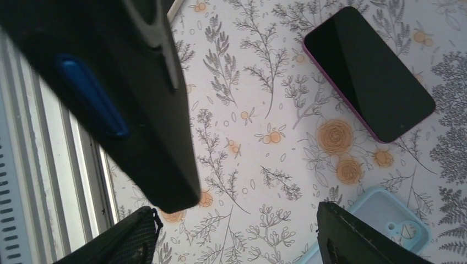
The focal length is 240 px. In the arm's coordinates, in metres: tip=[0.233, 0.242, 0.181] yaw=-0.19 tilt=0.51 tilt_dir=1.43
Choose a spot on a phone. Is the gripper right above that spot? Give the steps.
Phone: at (378, 87)
Where the gripper would land: (246, 174)
Gap right in the image: about 0.142 m
Gap up in the image: about 0.092 m
Image right, in the arm's axes = (cos(yaw), sin(yaw)) = (cos(-0.19), sin(-0.19)) = (0.982, -0.189)
Image up, in the arm's axes = (-sin(yaw), cos(yaw)) = (0.189, 0.982)
Move = gap right * image right + gap up * image up = 0.142 * (0.982, -0.189) + 0.092 * (0.189, 0.982) = (0.157, 0.064) m
Target = tip + move = (0.233, 0.242) + (0.157, 0.064) = (0.390, 0.306) m
Length of the move = sqrt(0.157^2 + 0.064^2) = 0.170 m
Lined up (within 0.02 m)? 0.170 >= 0.02, so no
